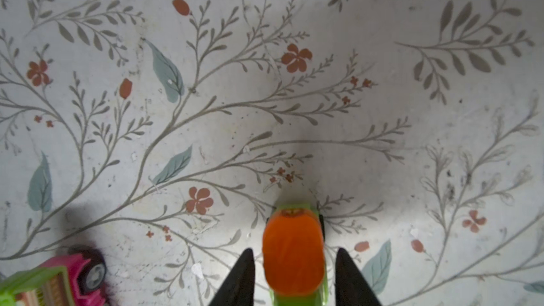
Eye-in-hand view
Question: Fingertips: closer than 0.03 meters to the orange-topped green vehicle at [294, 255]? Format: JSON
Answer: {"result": true}

